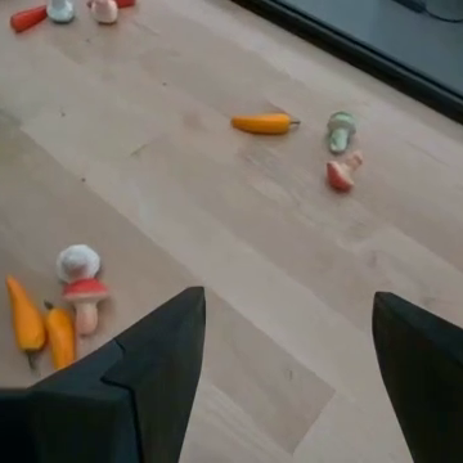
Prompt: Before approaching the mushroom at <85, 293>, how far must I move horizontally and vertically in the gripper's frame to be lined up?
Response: 11.9cm left / 7.4cm down

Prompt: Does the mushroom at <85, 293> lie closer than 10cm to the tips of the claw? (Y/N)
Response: N

